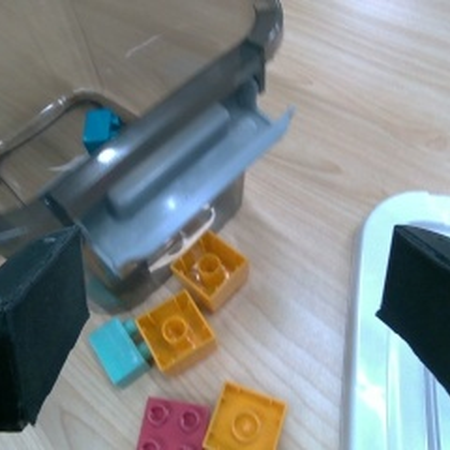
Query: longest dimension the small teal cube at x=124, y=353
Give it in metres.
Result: I'd say 0.034 metres.
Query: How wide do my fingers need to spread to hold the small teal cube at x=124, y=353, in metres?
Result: About 0.022 metres, judging by the image.
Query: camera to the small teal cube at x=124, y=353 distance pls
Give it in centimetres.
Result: Around 21.2 centimetres.
